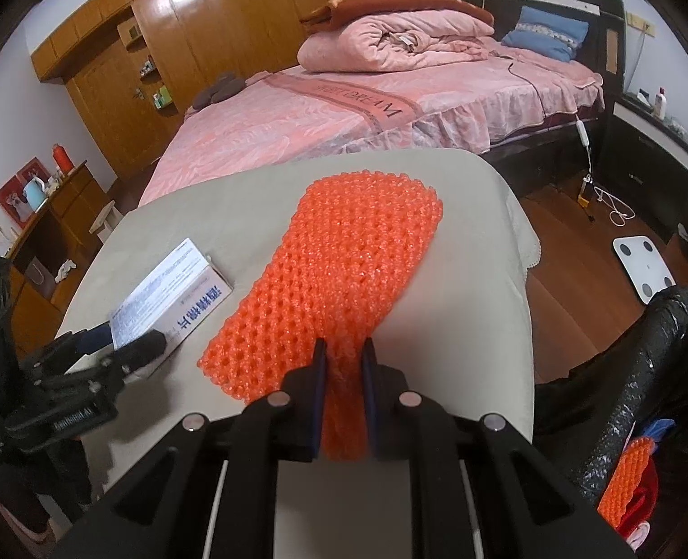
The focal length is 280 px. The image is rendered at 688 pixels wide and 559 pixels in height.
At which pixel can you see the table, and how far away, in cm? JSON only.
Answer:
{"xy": [478, 300], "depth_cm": 14.7}

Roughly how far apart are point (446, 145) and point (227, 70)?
2.721 m

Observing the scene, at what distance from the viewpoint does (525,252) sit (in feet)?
0.773

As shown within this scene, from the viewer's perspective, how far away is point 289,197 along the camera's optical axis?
248 mm

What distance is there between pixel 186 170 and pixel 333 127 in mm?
372

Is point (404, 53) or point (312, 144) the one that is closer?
point (312, 144)

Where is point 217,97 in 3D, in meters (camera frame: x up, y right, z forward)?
(1.052, -0.728, 1.215)

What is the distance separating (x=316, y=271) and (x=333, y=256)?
1.3 cm

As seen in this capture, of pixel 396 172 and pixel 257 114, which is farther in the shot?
pixel 257 114

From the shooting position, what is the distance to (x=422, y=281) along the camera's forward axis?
0.163 m

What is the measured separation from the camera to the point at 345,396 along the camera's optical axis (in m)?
0.109

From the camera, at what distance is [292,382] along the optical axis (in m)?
0.088

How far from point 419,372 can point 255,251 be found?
0.504ft

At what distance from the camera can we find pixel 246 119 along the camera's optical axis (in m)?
0.708

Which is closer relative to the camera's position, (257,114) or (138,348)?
(138,348)

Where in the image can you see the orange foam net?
(342, 264)

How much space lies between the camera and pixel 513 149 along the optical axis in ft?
2.235

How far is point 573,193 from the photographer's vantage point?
0.823 metres

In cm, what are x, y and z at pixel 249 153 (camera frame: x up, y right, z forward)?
(26.5, -19.8, 51.7)
